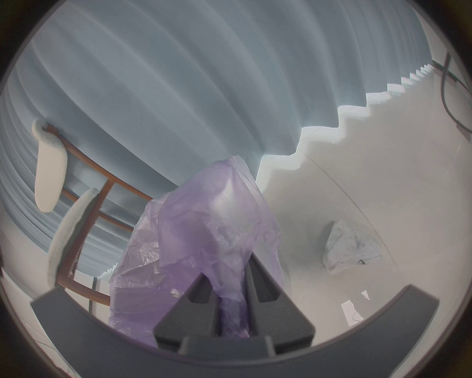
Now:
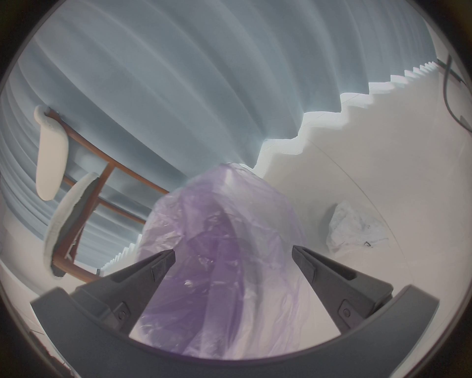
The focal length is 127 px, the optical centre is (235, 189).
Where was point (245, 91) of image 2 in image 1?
[244, 109]
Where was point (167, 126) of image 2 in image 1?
[166, 143]
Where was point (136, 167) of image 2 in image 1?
[135, 183]
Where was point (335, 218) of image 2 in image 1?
[331, 238]
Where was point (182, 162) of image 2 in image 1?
[182, 178]
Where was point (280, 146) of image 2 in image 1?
[278, 161]
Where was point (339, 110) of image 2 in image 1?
[337, 124]
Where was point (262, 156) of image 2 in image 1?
[261, 171]
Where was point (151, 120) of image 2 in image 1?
[150, 138]
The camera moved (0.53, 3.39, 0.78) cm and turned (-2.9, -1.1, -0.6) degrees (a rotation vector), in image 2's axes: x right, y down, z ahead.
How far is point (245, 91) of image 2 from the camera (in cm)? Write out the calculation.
Match in image 1: (244, 109)
Lens distortion: too large to triangulate
Estimated depth ≈ 31.2 cm
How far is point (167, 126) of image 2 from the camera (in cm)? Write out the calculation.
Match in image 1: (166, 143)
Lens distortion: too large to triangulate
Estimated depth ≈ 34.7 cm
